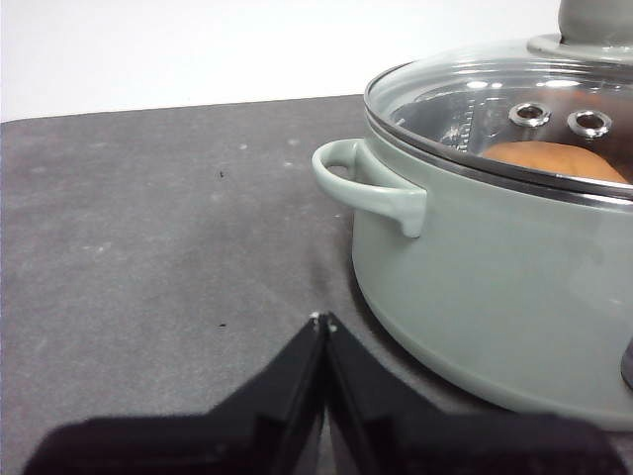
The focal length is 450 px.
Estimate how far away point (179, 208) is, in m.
0.443
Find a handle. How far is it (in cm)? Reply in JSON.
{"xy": [371, 184], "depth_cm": 23.0}
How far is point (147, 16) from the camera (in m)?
0.647
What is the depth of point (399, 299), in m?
0.248
